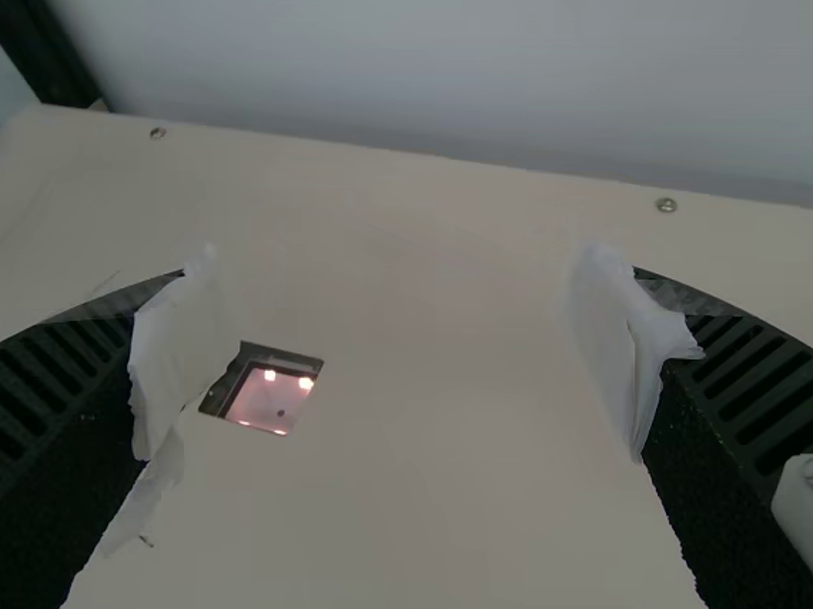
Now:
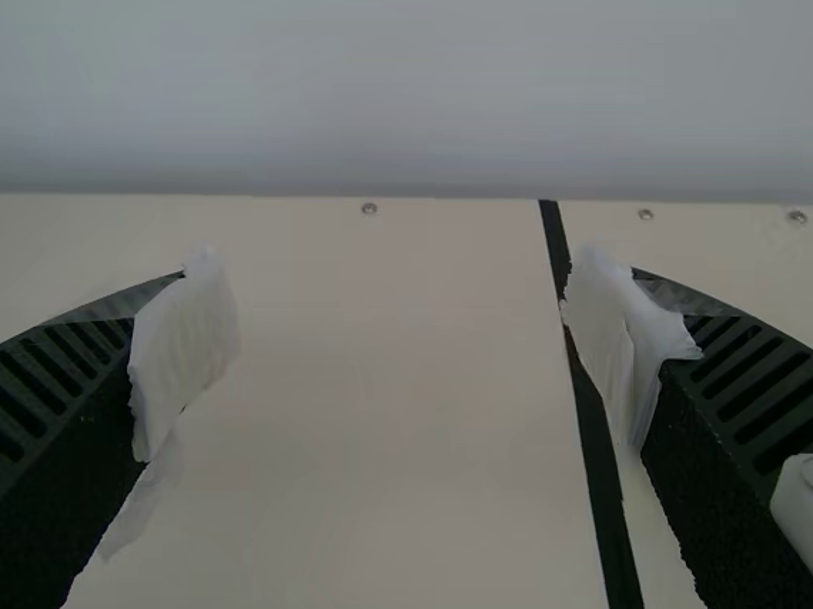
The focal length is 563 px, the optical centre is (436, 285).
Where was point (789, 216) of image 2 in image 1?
out of view
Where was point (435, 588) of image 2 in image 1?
out of view
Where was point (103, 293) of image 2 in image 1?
[344, 278]
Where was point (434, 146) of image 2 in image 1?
[763, 125]
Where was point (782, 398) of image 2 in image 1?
on the gripper
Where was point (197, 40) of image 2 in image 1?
out of view
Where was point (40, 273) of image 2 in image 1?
[276, 241]
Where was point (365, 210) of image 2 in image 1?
[660, 205]
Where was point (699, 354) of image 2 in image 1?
on the gripper
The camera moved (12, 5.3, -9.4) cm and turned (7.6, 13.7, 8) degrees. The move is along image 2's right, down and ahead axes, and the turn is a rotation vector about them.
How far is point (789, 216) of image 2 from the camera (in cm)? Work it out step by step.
Match in image 1: out of view, so can't triangulate
Depth ≈ 51.5 cm
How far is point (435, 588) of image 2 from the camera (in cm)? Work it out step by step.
Match in image 1: out of view, so can't triangulate
Depth ≈ 29.3 cm
